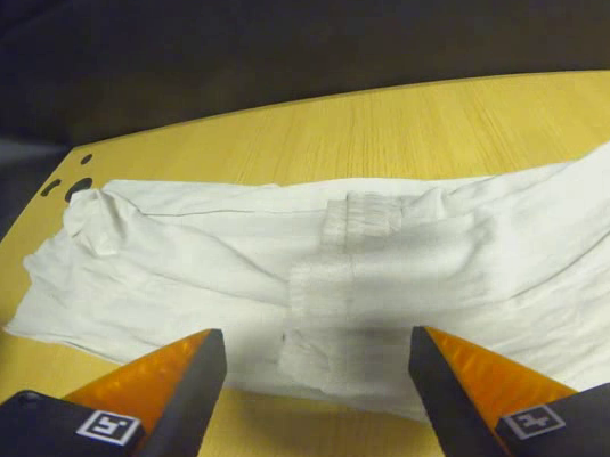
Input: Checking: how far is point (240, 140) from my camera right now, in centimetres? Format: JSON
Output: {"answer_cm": 42.5}
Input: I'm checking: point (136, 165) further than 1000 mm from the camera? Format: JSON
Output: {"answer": false}
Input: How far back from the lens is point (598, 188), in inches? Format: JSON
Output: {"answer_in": 7.2}
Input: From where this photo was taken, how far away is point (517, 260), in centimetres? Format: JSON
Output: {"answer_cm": 19.6}
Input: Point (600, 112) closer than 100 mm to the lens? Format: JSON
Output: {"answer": false}
